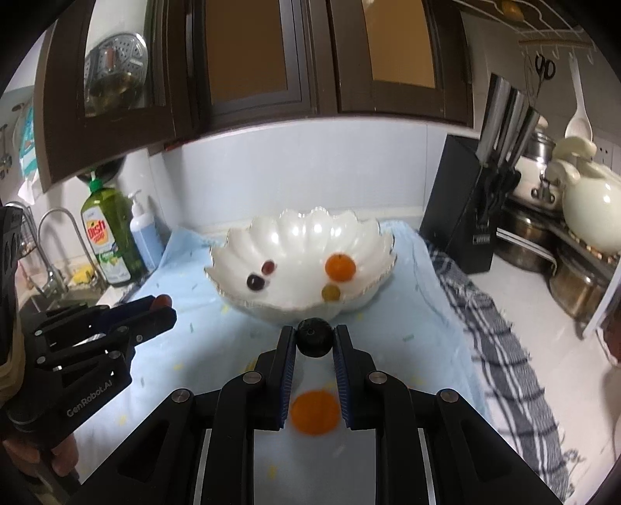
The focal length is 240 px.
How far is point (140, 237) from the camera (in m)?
0.41
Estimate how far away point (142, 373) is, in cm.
23.8
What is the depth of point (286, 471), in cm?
15.3
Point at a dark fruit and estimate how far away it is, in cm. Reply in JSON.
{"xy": [315, 337], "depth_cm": 11.9}
